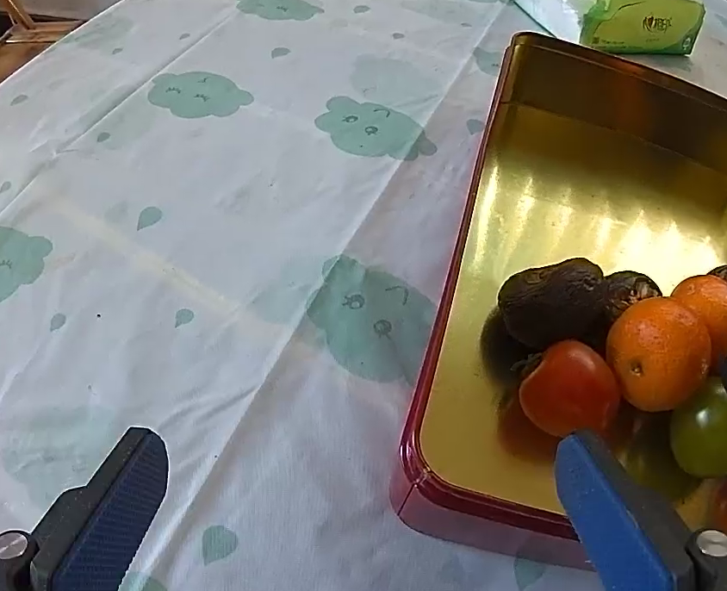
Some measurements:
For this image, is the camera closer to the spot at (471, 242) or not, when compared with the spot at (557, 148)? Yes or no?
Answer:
yes
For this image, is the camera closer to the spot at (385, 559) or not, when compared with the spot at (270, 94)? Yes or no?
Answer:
yes
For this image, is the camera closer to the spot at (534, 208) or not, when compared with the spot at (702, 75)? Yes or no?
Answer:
yes
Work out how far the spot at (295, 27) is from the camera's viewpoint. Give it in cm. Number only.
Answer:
33.1
